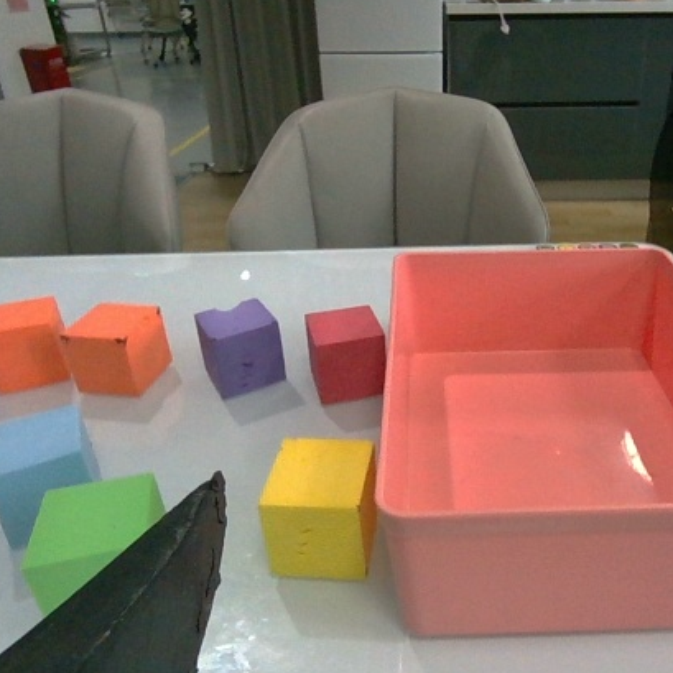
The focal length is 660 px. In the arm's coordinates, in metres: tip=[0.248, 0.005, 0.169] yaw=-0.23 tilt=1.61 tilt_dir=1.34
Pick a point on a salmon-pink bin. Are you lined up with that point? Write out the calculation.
Salmon-pink bin: pixel (598, 581)
Spot straight below the gripper: below the image
Offset right in the image ≈ 0.081 m
Offset up in the image ≈ 0.170 m
Image right, in the arm's axes = (cos(yaw), sin(yaw)) = (cos(-0.23), sin(-0.23)) = (0.974, -0.228)
Image up, in the arm's axes = (-sin(yaw), cos(yaw)) = (0.228, 0.974)
Move = offset right · image right + offset up · image up = 0.081 · (0.974, -0.228) + 0.170 · (0.228, 0.974) = (0.118, 0.147) m
Goal = tip + move = (0.248, 0.005) + (0.118, 0.147) = (0.366, 0.152) m
Length of the move = √(0.118² + 0.147²) = 0.189 m
Lined up (within 0.02 m)? 0.189 ≥ 0.02, so no
